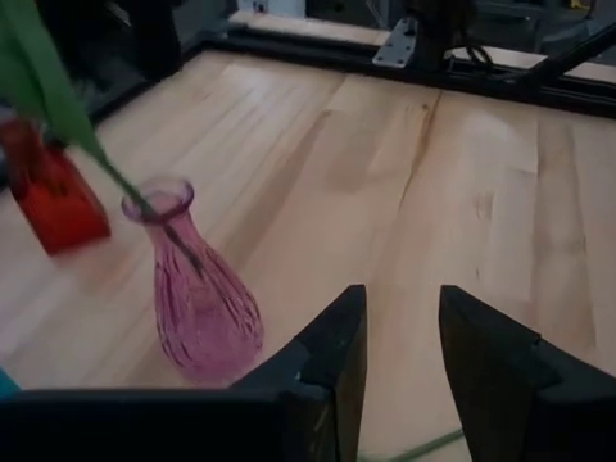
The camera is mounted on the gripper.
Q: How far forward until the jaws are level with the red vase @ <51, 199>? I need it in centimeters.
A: about 22.8 cm
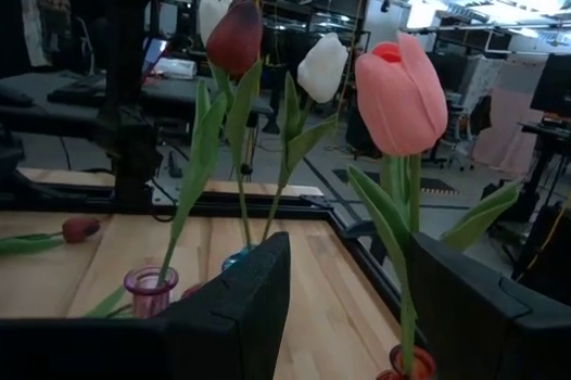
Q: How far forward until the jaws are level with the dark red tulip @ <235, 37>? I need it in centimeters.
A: about 13.7 cm
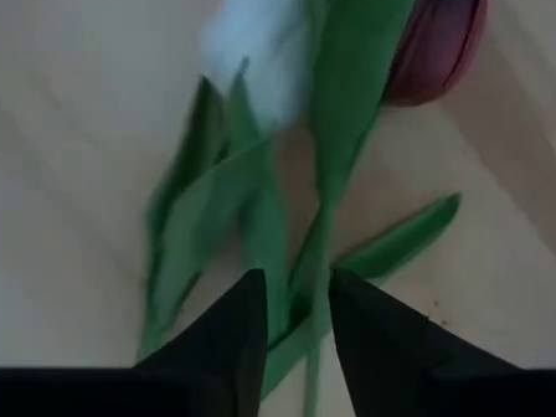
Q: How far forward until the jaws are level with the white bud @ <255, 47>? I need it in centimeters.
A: about 1.4 cm
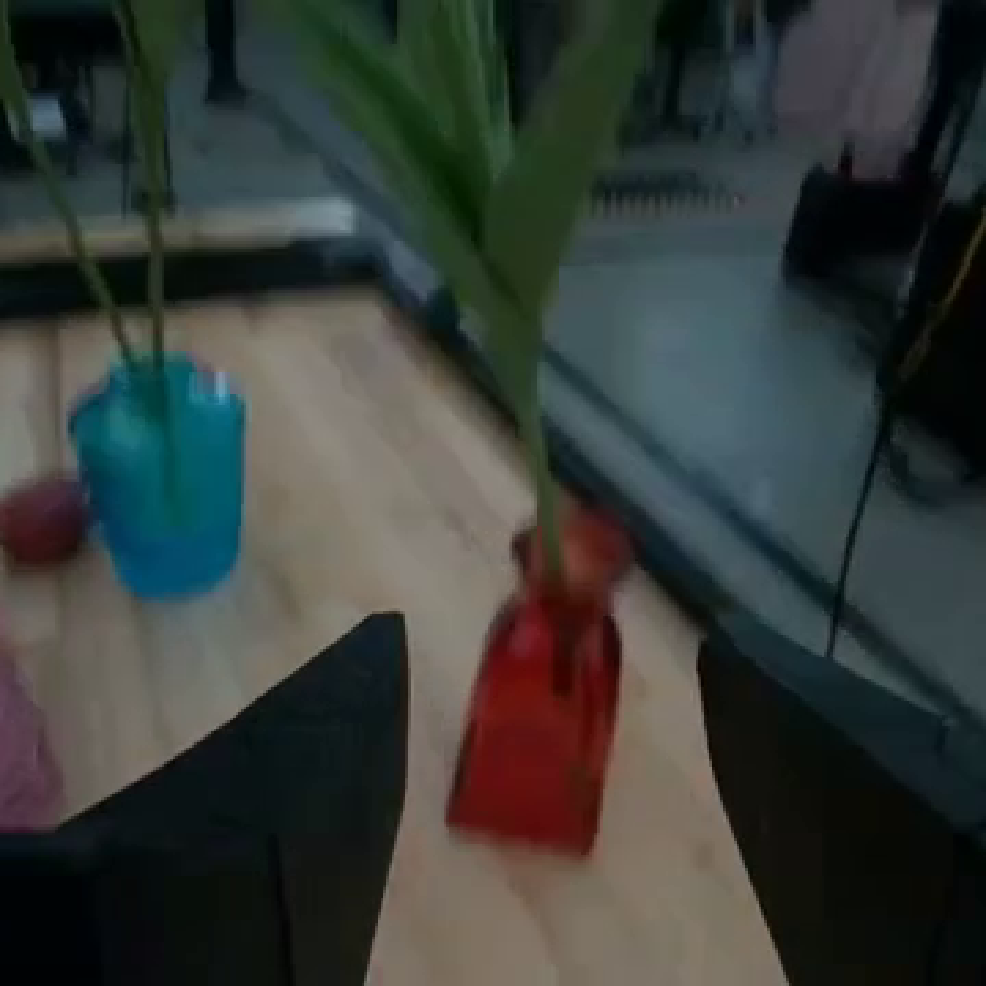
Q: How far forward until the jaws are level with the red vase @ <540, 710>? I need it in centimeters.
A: about 14.2 cm
